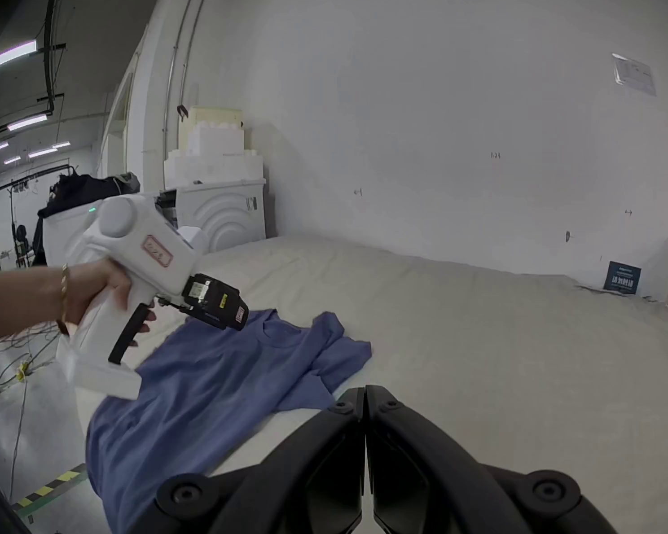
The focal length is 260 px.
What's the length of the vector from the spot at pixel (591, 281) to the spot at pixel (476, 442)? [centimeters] Just about 98.1 centimeters.
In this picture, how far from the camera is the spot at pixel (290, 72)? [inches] Close to 51.0 inches.
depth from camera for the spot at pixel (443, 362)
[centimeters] About 38.5 centimeters from the camera.
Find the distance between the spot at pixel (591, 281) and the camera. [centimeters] It's roughly 66.5 centimeters from the lens.
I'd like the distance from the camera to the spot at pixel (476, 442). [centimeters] Somewhere near 23.1 centimeters.
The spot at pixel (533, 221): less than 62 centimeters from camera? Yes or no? no
